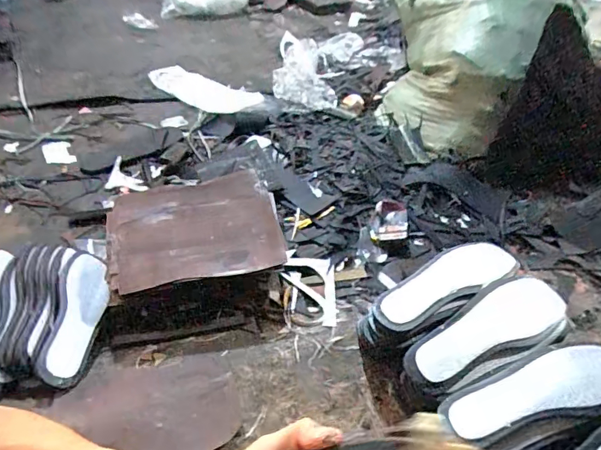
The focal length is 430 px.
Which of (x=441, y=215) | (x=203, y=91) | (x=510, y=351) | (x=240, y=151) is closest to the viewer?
(x=510, y=351)

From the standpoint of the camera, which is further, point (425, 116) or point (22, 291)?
point (425, 116)

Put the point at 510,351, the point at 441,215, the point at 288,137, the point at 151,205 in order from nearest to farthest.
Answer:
the point at 510,351 < the point at 151,205 < the point at 441,215 < the point at 288,137

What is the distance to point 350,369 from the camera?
2.172 feet

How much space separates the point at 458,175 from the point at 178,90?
85.7 centimetres

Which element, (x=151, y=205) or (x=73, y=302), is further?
(x=151, y=205)

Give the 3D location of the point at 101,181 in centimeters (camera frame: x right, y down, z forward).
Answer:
(-46.5, -10.2, 102.5)

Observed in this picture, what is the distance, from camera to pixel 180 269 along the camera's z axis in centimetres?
70.3

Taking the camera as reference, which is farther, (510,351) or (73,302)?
(73,302)

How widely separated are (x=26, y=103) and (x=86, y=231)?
58.9 centimetres

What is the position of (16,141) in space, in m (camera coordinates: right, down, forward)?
(-0.723, -0.213, 1.119)

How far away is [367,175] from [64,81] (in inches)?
40.38

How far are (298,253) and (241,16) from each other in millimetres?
1257

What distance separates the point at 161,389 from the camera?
0.630 m

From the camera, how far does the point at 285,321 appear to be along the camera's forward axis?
2.435ft

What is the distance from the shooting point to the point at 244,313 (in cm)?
76.5

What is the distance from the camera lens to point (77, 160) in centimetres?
109.0

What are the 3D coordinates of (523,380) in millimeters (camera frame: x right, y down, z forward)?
(268, 187, 507)

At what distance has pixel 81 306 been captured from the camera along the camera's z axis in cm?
71.4

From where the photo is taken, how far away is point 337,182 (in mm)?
991

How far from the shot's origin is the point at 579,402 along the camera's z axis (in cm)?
48.1

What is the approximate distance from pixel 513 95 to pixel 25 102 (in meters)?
1.292

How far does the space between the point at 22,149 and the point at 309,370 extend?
926mm
